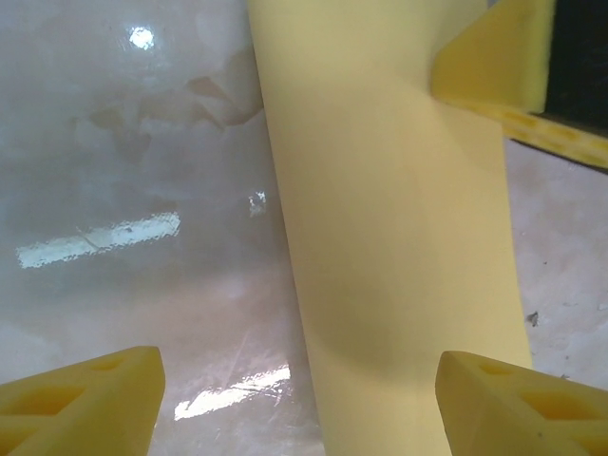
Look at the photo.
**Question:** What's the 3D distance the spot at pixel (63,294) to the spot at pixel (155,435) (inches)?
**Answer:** 2.6 inches

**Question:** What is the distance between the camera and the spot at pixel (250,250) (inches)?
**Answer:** 5.9 inches

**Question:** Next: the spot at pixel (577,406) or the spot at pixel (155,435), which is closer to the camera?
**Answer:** The spot at pixel (577,406)

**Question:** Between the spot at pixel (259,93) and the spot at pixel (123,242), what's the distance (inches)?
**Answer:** 3.0 inches

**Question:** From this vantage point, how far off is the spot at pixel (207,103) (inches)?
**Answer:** 5.6 inches

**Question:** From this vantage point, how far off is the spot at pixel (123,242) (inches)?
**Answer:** 5.5 inches

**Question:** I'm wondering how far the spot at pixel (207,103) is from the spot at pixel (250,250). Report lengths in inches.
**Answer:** 2.3 inches

